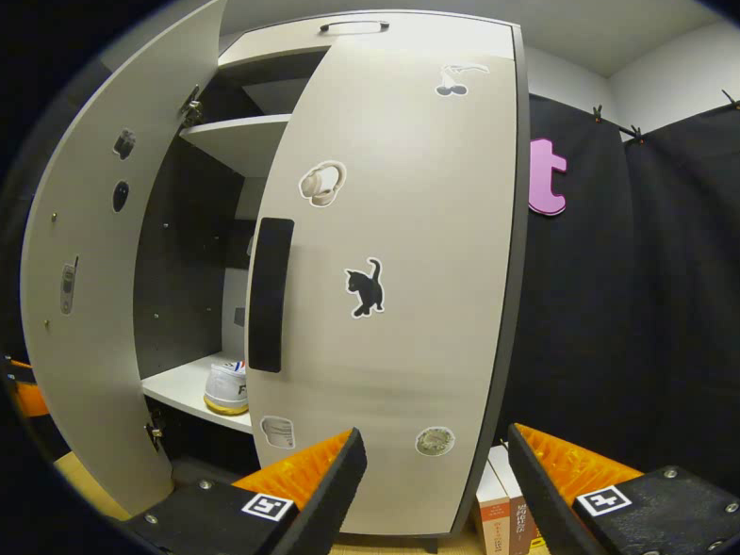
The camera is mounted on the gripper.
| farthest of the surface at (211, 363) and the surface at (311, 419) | surface at (211, 363) |
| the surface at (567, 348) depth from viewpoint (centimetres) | 67.6 |
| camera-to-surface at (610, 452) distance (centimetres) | 53.8 |
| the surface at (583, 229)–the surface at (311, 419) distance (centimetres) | 87.0 |
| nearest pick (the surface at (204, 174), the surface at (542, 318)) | surface at (204, 174) |
